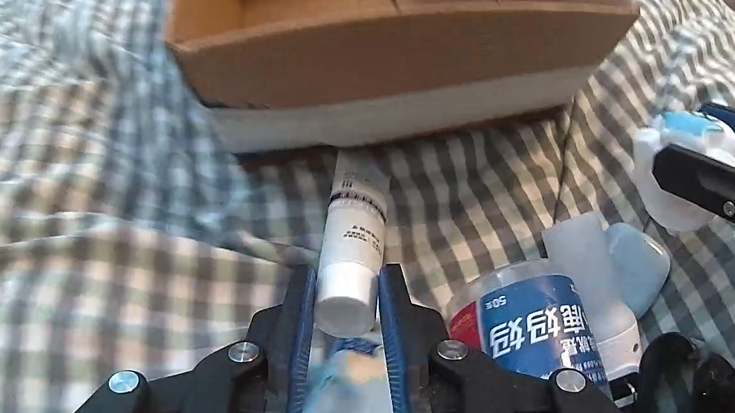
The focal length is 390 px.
### Which edge should a side-to-side scan start from, left or right, if the white cream tube is meant to come after the pale blue bottle at <631, 258>?
Right

### Taking error as where the robot ended minus where it should be, in image x increasing rightward: if it should be at the pale blue bottle at <631, 258> but ended at the white cream tube, is the error positive or negative?
Negative

### If the robot was trying to centre the blue-labelled tub at <532, 328>, did its aim overshoot to the right?
No

